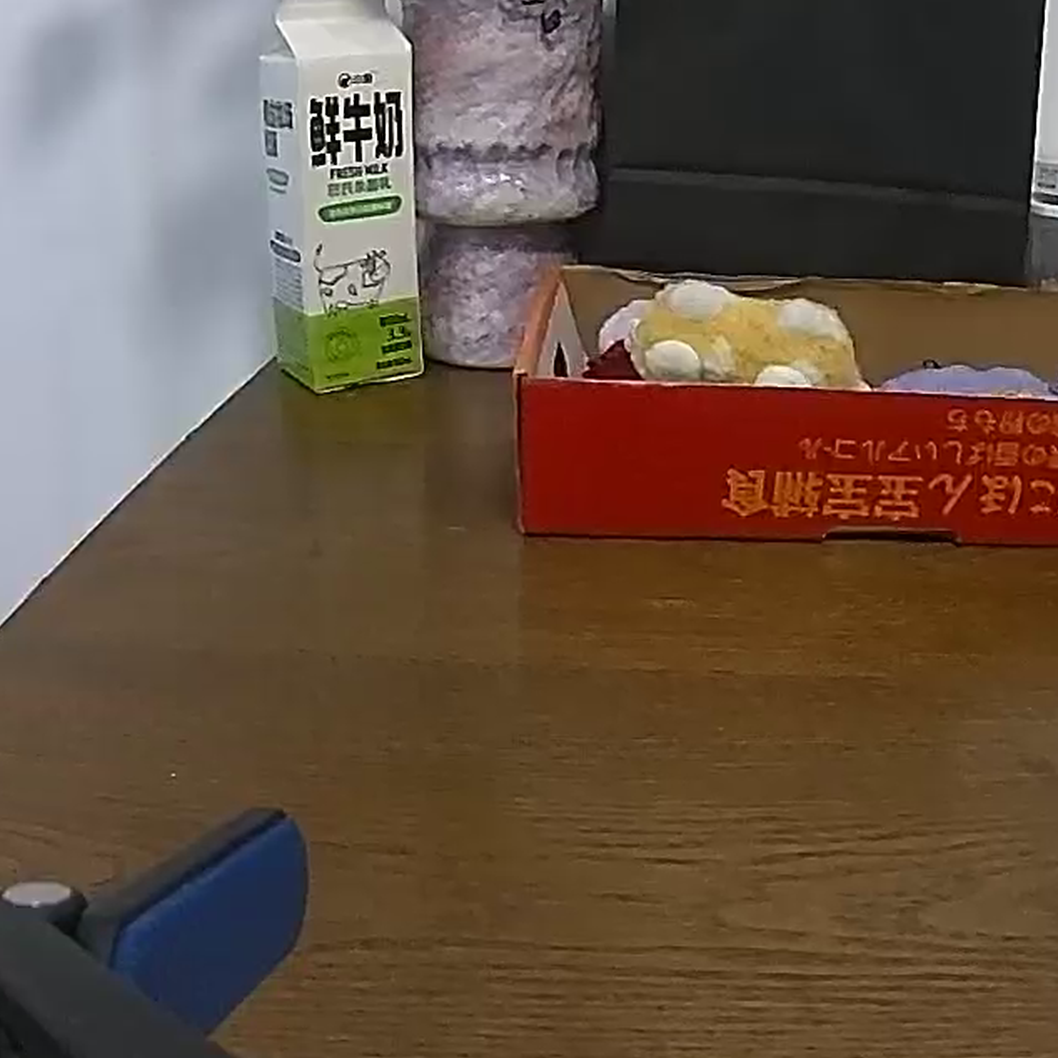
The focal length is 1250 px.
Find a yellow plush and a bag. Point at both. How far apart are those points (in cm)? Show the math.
Yellow plush: pixel (715, 336), depth ≈ 55.2 cm
Bag: pixel (826, 65), depth ≈ 68.9 cm
Difference across the image ≈ 19.1 cm
Depth difference = 68.9 - 55.2 = 13.7 cm
Distance = sqrt(difference across the image^2 + depth difference^2) = sqrt(19.1^2 + 13.7^2) = 23.5 cm
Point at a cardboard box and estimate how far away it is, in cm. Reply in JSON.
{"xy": [613, 458], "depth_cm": 51.7}
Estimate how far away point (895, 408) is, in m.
0.512
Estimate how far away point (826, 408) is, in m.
0.510
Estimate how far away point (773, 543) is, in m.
0.536
